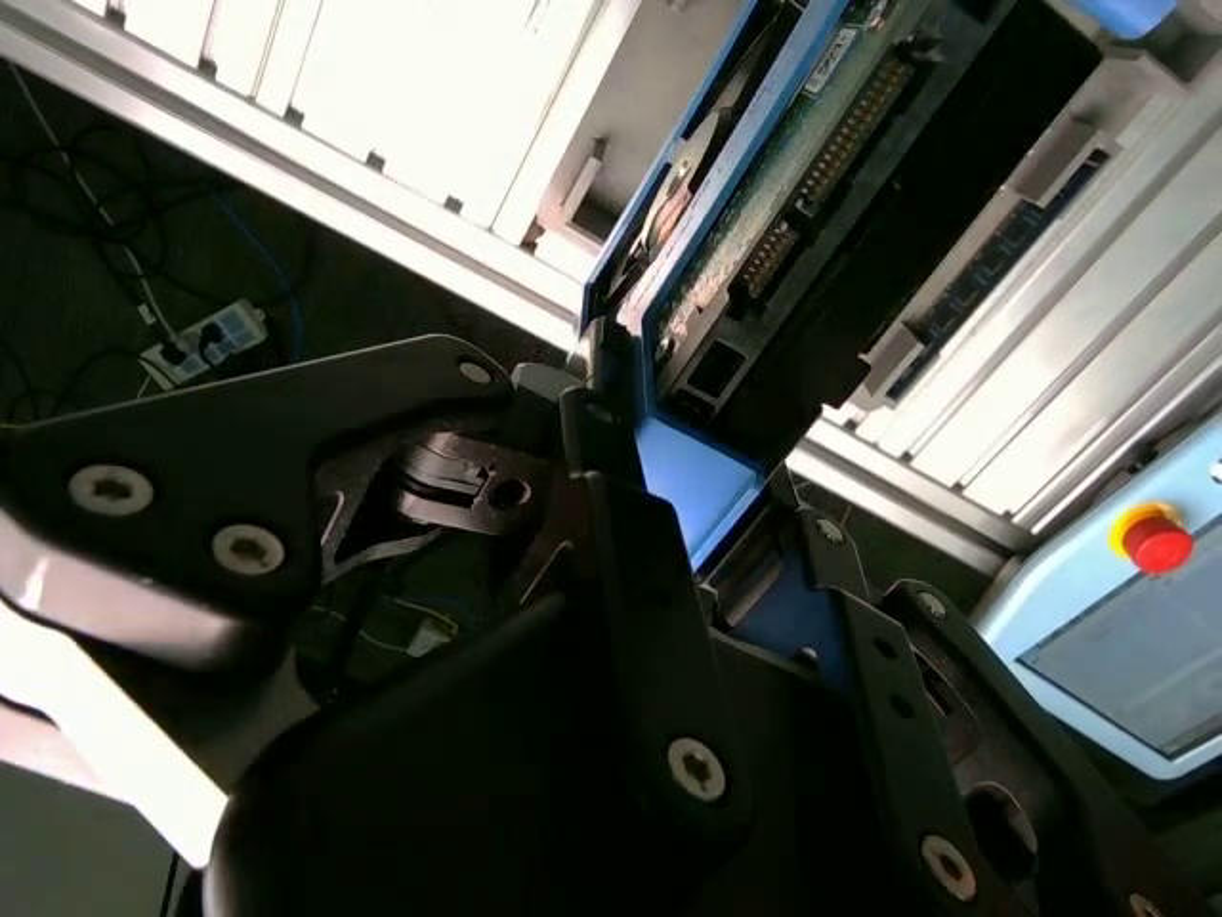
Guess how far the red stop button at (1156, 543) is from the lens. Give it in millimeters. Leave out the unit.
386

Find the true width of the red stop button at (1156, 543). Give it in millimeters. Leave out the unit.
27

